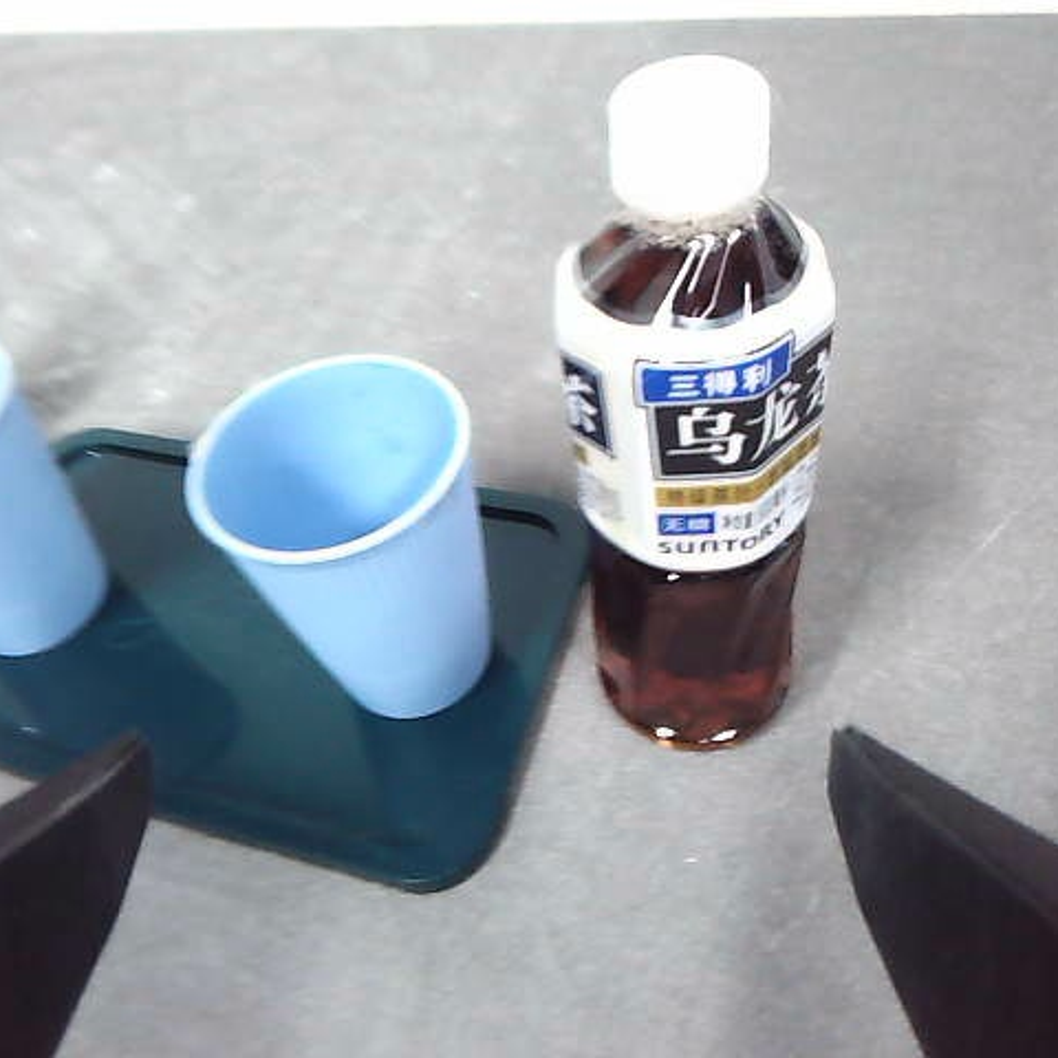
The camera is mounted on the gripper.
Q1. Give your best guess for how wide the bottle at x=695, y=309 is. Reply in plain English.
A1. Edge to edge, the bottle at x=695, y=309 spans 5.7 cm.

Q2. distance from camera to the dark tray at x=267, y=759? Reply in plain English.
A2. The range from the camera to the dark tray at x=267, y=759 is 34.4 cm.

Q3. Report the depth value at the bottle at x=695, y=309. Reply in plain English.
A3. The camera's distance to the bottle at x=695, y=309 comes out to 19.9 cm.

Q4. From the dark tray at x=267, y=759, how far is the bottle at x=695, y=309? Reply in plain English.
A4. The Euclidean distance from the dark tray at x=267, y=759 to the bottle at x=695, y=309 measures 22.4 cm.

